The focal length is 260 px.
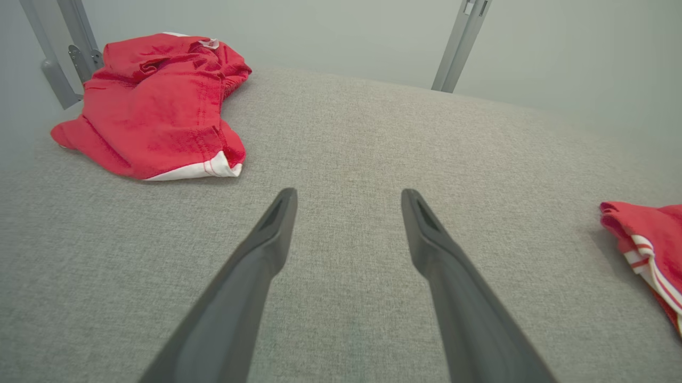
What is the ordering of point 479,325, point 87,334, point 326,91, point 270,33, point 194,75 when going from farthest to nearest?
point 270,33 → point 326,91 → point 194,75 → point 87,334 → point 479,325

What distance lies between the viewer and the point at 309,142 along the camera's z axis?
24.9 cm

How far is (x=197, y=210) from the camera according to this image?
181 mm

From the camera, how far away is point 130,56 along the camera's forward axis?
0.916 feet

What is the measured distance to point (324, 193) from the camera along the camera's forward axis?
0.207 meters

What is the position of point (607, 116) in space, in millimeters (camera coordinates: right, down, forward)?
(689, -174, 635)

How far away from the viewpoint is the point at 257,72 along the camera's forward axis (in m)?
0.347

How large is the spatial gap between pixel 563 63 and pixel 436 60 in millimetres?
285

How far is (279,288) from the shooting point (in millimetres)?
155

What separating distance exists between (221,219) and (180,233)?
0.026 meters

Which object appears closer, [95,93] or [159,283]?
[159,283]

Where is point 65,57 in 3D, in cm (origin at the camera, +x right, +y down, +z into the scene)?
(-65.1, -30.1, 57.9)

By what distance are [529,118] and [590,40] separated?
383 mm

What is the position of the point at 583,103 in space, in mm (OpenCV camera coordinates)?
(602, -197, 616)

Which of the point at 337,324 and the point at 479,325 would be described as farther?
the point at 337,324

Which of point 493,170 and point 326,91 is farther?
point 326,91

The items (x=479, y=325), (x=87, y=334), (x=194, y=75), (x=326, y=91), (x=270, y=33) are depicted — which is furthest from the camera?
(x=270, y=33)

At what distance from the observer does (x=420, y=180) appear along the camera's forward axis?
233 mm

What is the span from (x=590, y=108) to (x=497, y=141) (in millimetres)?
564

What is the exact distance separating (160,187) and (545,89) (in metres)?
0.784

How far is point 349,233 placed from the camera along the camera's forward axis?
0.608ft

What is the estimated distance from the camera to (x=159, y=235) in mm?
165

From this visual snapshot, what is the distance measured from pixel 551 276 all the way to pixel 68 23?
0.982 metres
